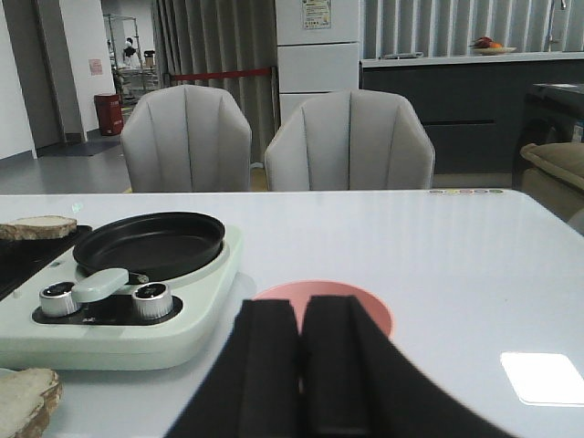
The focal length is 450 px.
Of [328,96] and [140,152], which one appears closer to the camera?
[328,96]

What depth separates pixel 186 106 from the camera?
180.7 centimetres

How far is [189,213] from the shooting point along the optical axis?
22.98 inches

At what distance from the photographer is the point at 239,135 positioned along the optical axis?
171.7cm

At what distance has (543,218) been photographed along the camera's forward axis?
2.388 feet

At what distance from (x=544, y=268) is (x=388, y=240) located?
0.665 ft

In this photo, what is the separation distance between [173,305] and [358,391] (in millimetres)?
349

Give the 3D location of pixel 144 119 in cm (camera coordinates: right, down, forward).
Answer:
(-55.5, -34.2, 172.9)

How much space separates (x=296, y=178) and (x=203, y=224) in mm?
782

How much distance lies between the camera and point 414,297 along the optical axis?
51.3cm

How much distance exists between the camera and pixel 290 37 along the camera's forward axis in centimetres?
314.7

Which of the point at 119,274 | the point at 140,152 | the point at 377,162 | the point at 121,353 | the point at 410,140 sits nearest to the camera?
the point at 121,353

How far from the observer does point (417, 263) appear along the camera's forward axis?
597mm

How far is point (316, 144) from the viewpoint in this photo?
4.435 feet

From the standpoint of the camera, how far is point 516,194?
840 millimetres

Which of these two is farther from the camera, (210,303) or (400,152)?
(400,152)

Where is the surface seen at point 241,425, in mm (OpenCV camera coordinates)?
(-7, 33, 68)

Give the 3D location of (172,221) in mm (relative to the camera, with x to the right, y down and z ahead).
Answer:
(-152, 17, 583)

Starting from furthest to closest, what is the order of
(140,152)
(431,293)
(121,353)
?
(140,152), (431,293), (121,353)

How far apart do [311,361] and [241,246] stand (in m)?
0.46

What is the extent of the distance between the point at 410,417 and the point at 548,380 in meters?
0.39

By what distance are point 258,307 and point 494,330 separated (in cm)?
41.2
